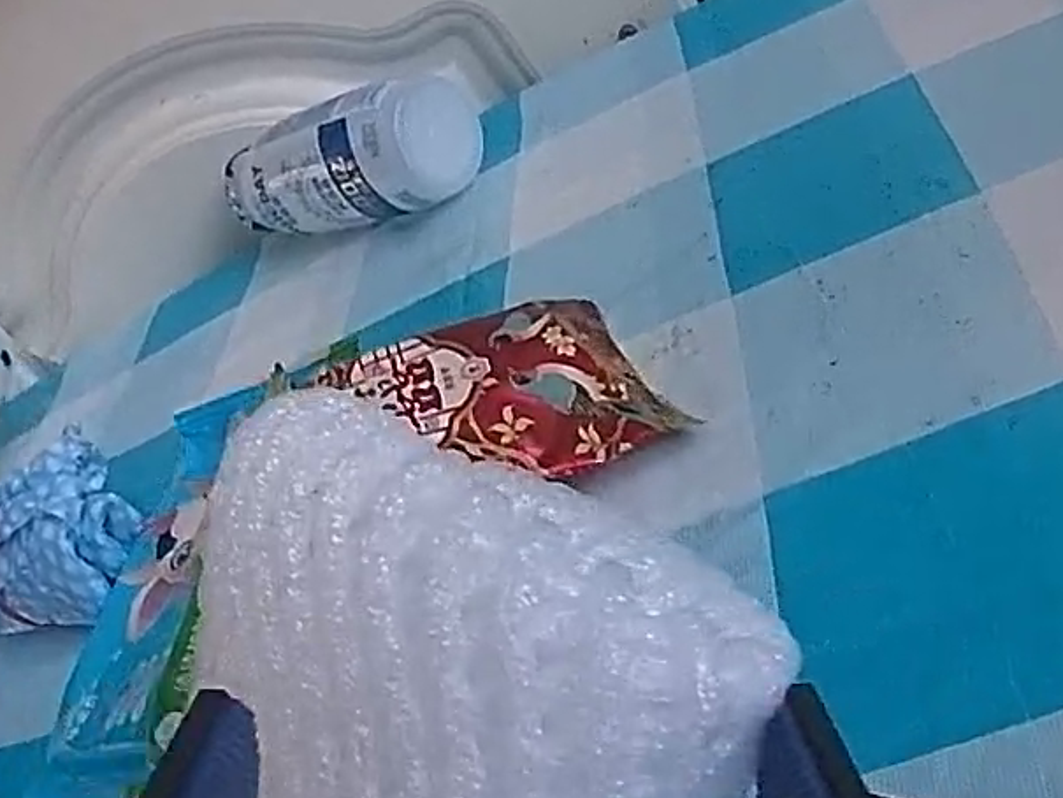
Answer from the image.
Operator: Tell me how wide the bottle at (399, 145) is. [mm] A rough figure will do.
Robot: Best guess: 40 millimetres.
